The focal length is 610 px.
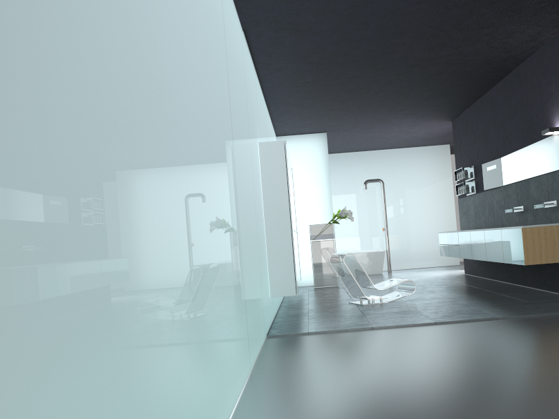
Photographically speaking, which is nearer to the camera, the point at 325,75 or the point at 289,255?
the point at 289,255

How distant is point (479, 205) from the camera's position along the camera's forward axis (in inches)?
516

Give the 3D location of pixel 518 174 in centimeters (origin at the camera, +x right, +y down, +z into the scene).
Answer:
(416, -61, 1053)

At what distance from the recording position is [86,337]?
5.38 ft

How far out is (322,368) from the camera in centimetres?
534

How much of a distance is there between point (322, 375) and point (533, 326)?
9.44 feet

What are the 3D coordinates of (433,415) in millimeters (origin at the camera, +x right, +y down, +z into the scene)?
(945, 1268, 3687)

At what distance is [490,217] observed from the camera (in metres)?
12.4

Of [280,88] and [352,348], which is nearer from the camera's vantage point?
[352,348]

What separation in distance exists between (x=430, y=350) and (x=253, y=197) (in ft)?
9.07

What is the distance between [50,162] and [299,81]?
904cm

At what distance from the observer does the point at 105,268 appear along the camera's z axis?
72.2 inches

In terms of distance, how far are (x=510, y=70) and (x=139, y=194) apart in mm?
9724

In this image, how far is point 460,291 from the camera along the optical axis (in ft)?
35.3

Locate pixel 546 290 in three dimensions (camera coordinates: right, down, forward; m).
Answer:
(4.32, 1.30, 9.70)

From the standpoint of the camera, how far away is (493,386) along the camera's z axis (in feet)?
13.9

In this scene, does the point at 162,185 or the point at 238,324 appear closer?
the point at 162,185

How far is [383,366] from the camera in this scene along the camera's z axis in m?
5.21

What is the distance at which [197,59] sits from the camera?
12.9 ft

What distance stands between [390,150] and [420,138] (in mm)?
1704

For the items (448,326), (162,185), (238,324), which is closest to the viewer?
(162,185)

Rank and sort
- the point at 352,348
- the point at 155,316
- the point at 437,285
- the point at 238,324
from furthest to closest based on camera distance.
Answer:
1. the point at 437,285
2. the point at 352,348
3. the point at 238,324
4. the point at 155,316

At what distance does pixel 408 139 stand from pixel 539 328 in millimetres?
11575
